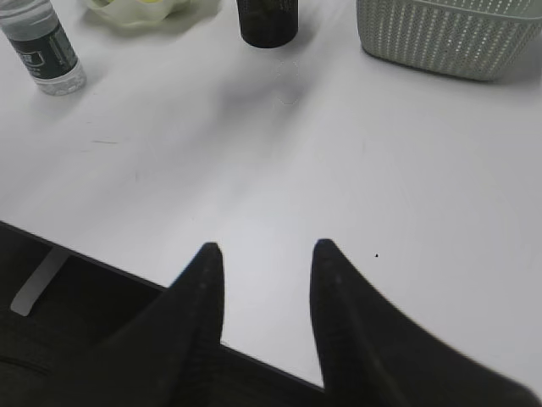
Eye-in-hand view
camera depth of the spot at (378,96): 46 cm
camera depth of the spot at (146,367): 6 cm
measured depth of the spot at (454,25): 41 cm
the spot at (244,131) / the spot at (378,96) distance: 15 cm
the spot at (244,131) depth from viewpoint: 43 cm
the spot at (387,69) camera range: 48 cm
